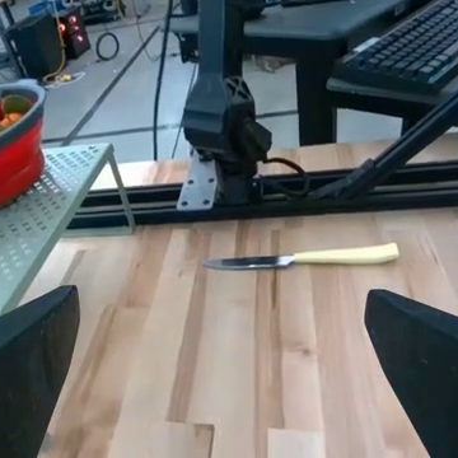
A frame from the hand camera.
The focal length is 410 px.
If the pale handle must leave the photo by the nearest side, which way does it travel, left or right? right
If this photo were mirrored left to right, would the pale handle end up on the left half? yes
